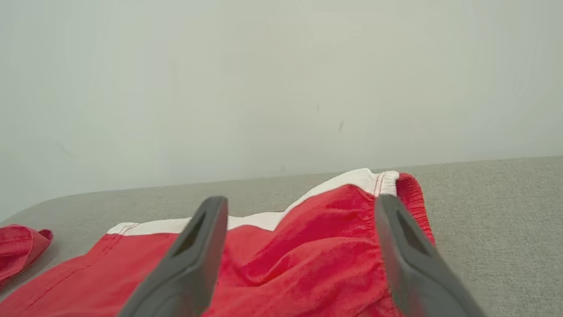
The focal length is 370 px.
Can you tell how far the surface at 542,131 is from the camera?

497 mm

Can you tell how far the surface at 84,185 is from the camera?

793 mm

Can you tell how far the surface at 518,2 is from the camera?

445 mm

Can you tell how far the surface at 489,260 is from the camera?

244 mm

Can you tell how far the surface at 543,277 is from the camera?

221 mm

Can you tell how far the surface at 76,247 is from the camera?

398 mm

